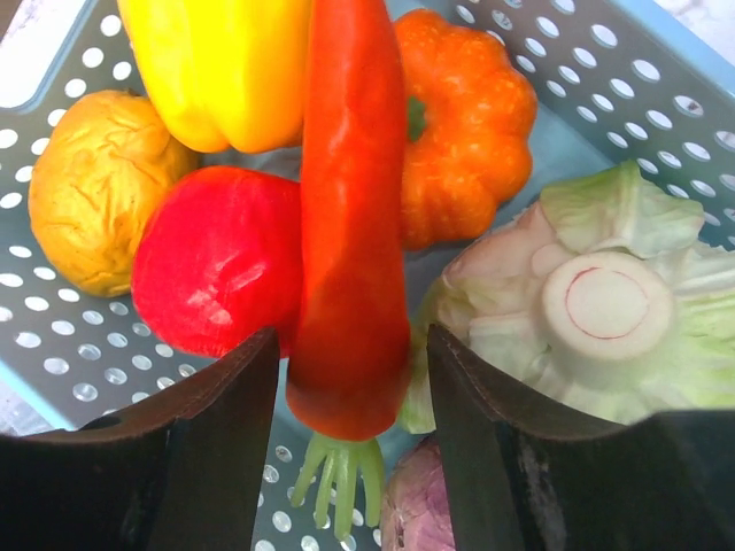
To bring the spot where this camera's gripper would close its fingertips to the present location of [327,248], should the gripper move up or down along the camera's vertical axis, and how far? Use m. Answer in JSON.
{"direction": "up", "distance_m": 0.027}

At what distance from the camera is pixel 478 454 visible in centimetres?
8.1

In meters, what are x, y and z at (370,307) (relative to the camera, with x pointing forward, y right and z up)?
(0.125, 0.000, -0.008)

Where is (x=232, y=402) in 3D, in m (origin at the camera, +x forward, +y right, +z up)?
(0.098, -0.030, -0.027)

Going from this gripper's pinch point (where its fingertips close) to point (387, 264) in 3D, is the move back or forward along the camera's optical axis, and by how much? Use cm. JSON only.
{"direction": "back", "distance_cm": 2.4}

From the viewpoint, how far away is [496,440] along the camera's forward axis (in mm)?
68

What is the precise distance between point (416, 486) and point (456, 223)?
98 millimetres

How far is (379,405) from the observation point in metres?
0.138

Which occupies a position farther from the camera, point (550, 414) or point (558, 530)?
point (550, 414)

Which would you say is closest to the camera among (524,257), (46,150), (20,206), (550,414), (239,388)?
(550,414)

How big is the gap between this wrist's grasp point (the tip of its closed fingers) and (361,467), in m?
0.056

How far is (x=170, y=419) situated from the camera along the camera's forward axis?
7.5 cm

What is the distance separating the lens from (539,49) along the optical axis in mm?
139

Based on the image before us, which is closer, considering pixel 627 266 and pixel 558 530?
pixel 558 530

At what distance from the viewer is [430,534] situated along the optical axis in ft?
0.511

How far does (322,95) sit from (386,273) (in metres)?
0.049

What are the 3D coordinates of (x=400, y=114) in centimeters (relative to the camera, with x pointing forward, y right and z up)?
(12.0, 0.8, 4.4)

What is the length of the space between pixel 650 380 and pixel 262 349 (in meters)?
0.102

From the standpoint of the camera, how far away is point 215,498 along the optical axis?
0.087 metres

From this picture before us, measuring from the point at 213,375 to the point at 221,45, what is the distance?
10.2cm

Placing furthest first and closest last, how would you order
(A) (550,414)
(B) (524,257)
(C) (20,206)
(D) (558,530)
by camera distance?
(C) (20,206) → (B) (524,257) → (A) (550,414) → (D) (558,530)

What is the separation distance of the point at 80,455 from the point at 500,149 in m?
0.133

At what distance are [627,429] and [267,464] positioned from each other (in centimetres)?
19.1

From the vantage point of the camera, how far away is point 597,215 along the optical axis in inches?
5.11

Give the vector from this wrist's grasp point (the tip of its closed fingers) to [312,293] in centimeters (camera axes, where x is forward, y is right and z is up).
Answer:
(-2.5, -1.0, 1.5)

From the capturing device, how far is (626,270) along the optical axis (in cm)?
11.3
